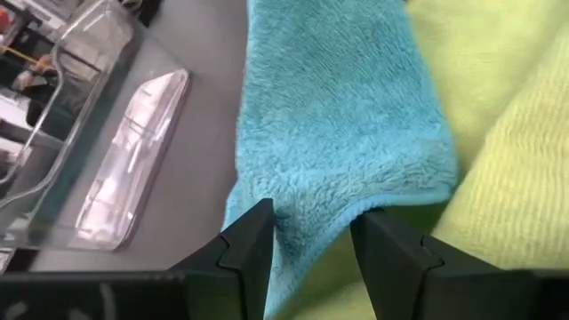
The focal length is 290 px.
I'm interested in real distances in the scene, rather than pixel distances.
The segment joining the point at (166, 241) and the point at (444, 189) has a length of 224 mm.
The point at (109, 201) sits 350 mm from the camera.
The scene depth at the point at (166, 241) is 252 mm.
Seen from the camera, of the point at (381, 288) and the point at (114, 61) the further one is the point at (114, 61).
